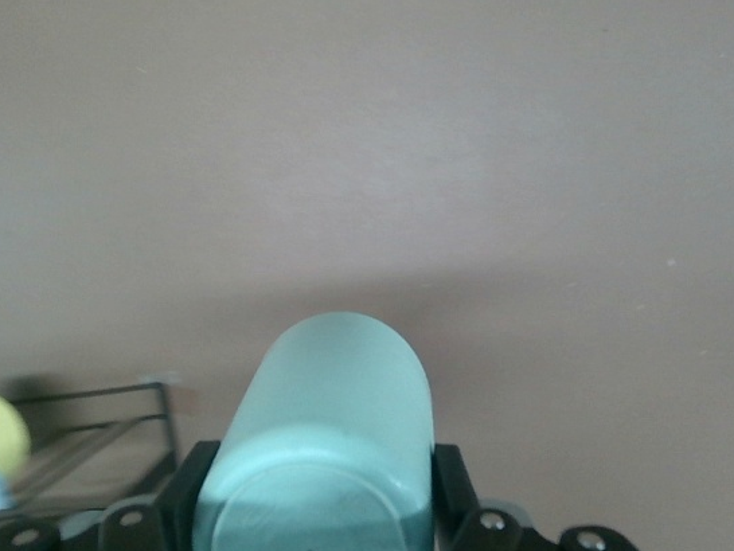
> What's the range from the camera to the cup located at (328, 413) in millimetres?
128
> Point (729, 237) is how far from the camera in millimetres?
411
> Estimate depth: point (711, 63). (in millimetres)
398
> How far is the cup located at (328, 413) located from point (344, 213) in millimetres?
303
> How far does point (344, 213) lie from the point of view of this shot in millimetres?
419
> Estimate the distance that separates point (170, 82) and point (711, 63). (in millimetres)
422
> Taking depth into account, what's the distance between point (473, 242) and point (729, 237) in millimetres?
202
